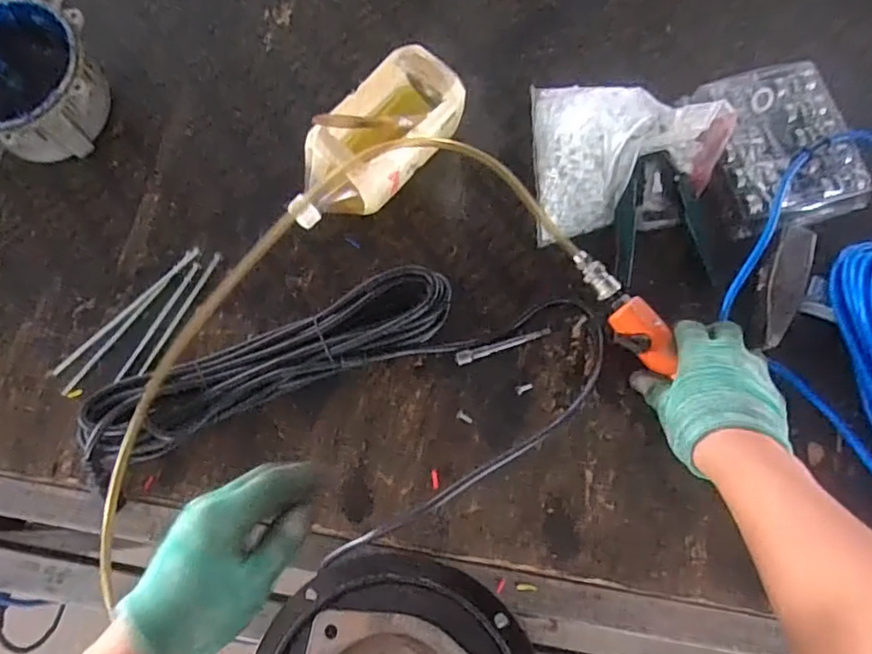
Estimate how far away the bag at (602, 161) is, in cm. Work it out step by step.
Edge pixels: (531, 110), (734, 110)
Physical span ≈ 20.7 cm
Apparent span = 734 − 531 = 203 px
Focal length ≈ 580 px
Depth = focal length × physical span / apparent span = 580 × 20.7 / 203 = 59.1 cm
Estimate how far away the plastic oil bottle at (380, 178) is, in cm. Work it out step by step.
Edge pixels: (453, 70), (299, 224)
Physical span ≈ 22.4 cm
Apparent span = √((453 − 299)² + (224 − 70)²) = 218 px
Depth = focal length × physical span / apparent span = 580 × 22.4 / 218 = 59.6 cm
